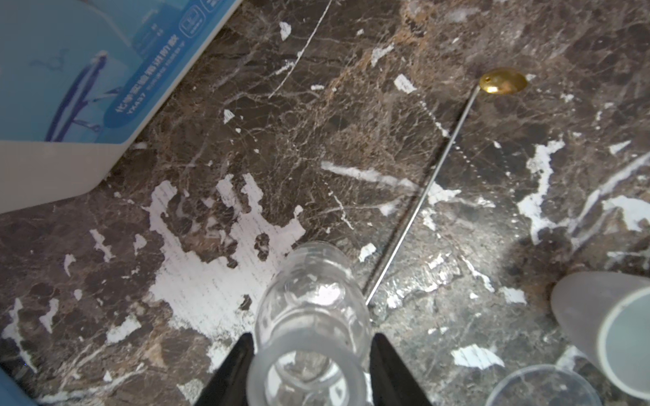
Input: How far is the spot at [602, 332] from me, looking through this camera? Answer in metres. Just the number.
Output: 0.119
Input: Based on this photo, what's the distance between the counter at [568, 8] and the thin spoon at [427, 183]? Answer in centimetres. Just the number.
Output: 10.4
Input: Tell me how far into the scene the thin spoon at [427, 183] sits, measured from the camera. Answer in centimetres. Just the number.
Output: 15.1
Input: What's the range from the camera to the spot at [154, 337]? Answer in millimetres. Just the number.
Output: 165
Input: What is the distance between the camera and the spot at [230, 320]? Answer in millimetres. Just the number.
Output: 163
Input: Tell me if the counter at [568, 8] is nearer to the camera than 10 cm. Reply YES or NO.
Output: NO
